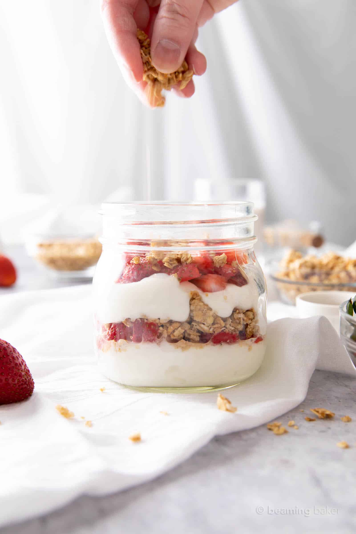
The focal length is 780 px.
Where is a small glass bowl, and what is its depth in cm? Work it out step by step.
Location: (65, 255)
Opposite edges: (26, 248), (98, 260)
Span in the image = sqrt((98 - 26)^2 + (260 - 248)^2) = 73 px
Actual span ≈ 7.0 cm
Distance from the camera = focal length * actual span / span in the image = 780 * 7.0 / 73 = 74.8 cm
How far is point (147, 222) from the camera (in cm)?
42.0
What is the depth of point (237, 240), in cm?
42.8
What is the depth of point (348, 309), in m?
0.434
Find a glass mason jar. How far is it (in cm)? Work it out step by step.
Location: (179, 295)
Opposite edges: (174, 204), (184, 391)
Span in the image = sqrt((184 - 174)^2 + (391 - 204)^2) = 187 px
Actual span ≈ 10.0 cm
Distance from the camera = focal length * actual span / span in the image = 780 * 10.0 / 187 = 41.7 cm
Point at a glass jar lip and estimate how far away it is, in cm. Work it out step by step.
Location: (180, 212)
Opposite edges: (98, 212), (257, 216)
Span in the image = sqrt((257 - 98)^2 + (216 - 212)^2) = 159 px
Actual span ≈ 8.7 cm
Distance from the camera = focal length * actual span / span in the image = 780 * 8.7 / 159 = 42.7 cm
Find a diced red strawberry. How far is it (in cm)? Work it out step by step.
Location: (136, 272)
Opposite edges: (116, 280), (151, 265)
Span in the image = sqrt((151 - 116)^2 + (280 - 265)^2) = 38 px
Actual span ≈ 2.0 cm
Distance from the camera = focal length * actual span / span in the image = 780 * 2.0 / 38 = 41.1 cm
